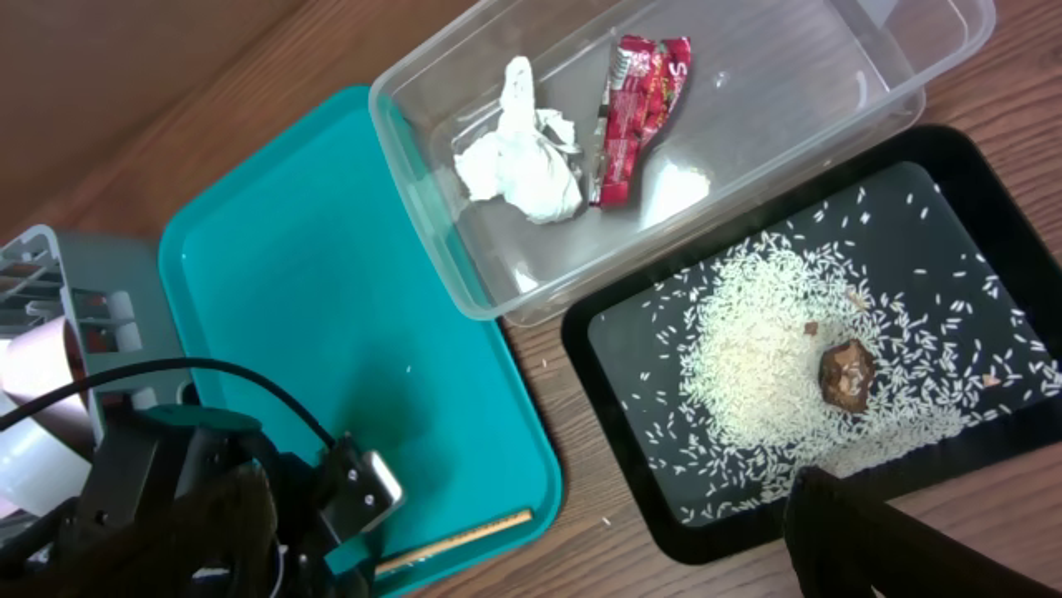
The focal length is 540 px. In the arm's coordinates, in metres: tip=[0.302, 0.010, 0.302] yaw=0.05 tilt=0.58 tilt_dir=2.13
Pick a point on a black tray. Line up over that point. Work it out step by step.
Black tray: pixel (935, 151)
Going straight down, the gripper lands at: (658, 373)
Offset right in the picture ≈ 0.171 m
Offset up in the picture ≈ 0.142 m
Picture right, in the arm's axes = (cos(yaw), sin(yaw)) = (cos(0.05), sin(0.05)) = (0.999, 0.050)
Picture up, in the arm's axes = (-sin(yaw), cos(yaw)) = (-0.050, 0.999)
Move = offset right * picture right + offset up * picture up = 0.171 * (0.999, 0.050) + 0.142 * (-0.050, 0.999) = (0.164, 0.150) m
New position = tip + move = (0.302, 0.010) + (0.164, 0.150) = (0.466, 0.160) m
Distance to move = sqrt(0.164^2 + 0.150^2) = 0.222 m
Lined up to begin with (within 0.02 m)? 0.222 >= 0.02, so no
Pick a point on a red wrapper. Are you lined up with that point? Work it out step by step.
Red wrapper: pixel (651, 63)
Going straight down, the gripper lands at: (658, 373)
Offset right in the picture ≈ 0.000 m
Offset up in the picture ≈ 0.218 m
Picture right, in the arm's axes = (cos(yaw), sin(yaw)) = (cos(0.05), sin(0.05)) = (0.999, 0.050)
Picture up, in the arm's axes = (-sin(yaw), cos(yaw)) = (-0.050, 0.999)
Move = offset right * picture right + offset up * picture up = 0.000 * (0.999, 0.050) + 0.218 * (-0.050, 0.999) = (-0.011, 0.218) m
New position = tip + move = (0.302, 0.010) + (-0.011, 0.218) = (0.291, 0.228) m
Distance to move = sqrt((-0.011)^2 + 0.218^2) = 0.218 m
Lined up (within 0.02 m)? 0.218 >= 0.02, so no
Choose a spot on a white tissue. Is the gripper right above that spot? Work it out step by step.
White tissue: pixel (515, 163)
Going straight down, the gripper lands at: (658, 373)
Offset right in the picture ≈ -0.097 m
Offset up in the picture ≈ 0.151 m
Picture right, in the arm's axes = (cos(yaw), sin(yaw)) = (cos(0.05), sin(0.05)) = (0.999, 0.050)
Picture up, in the arm's axes = (-sin(yaw), cos(yaw)) = (-0.050, 0.999)
Move = offset right * picture right + offset up * picture up = -0.097 * (0.999, 0.050) + 0.151 * (-0.050, 0.999) = (-0.104, 0.146) m
New position = tip + move = (0.302, 0.010) + (-0.104, 0.146) = (0.198, 0.156) m
Distance to move = sqrt((-0.104)^2 + 0.146^2) = 0.179 m
Lined up (within 0.02 m)? 0.179 >= 0.02, so no
